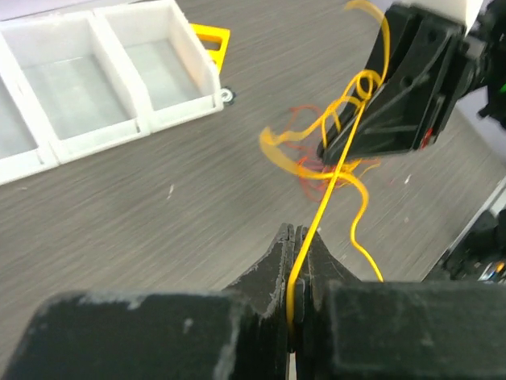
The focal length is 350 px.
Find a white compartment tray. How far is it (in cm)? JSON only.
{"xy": [85, 79], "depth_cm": 52.3}
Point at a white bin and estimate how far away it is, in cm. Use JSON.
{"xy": [171, 60], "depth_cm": 59.1}
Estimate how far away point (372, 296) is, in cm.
3.4
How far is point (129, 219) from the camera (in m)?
0.479
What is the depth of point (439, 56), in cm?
24.5
